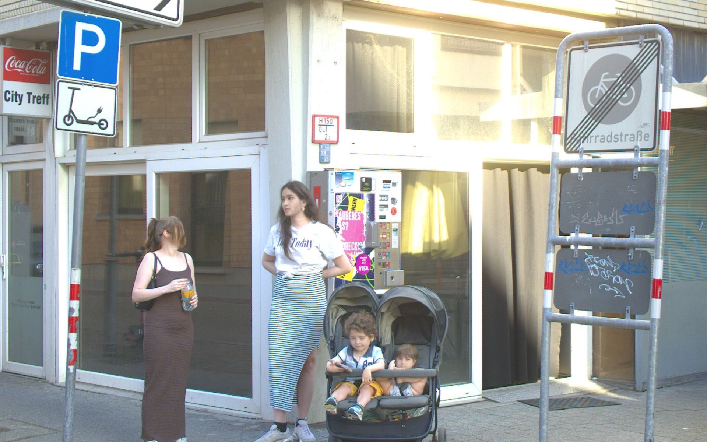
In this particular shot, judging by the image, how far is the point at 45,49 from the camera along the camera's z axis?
37.4ft

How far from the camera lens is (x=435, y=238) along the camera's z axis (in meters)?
13.8

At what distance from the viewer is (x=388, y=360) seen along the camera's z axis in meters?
7.53

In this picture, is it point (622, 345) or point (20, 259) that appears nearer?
point (622, 345)

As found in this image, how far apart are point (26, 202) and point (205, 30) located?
307 cm

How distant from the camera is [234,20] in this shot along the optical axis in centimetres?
965

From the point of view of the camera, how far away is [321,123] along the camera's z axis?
29.4 ft

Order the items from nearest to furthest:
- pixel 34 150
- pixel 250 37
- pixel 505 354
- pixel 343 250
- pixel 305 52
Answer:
pixel 343 250 → pixel 305 52 → pixel 250 37 → pixel 505 354 → pixel 34 150

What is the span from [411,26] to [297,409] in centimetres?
320

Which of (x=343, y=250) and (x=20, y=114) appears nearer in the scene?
(x=343, y=250)

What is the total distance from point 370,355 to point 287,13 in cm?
273

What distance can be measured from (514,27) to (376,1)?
1.56 metres

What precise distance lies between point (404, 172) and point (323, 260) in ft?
5.03

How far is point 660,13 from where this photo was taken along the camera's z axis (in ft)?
36.2

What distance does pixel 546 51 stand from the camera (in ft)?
35.8

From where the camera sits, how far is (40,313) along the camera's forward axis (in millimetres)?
11844

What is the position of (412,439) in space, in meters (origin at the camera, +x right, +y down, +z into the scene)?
(0.36, 1.30, 7.39)

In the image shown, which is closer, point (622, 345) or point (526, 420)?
point (526, 420)

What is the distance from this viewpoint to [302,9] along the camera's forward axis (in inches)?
352

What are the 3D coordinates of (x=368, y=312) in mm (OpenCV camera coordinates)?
(111, 608, 8021)

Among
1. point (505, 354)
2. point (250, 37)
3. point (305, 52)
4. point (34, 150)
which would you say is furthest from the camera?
point (34, 150)

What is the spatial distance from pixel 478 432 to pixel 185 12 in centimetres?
367

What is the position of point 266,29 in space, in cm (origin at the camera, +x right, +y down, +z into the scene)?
(-64, -140, 953)
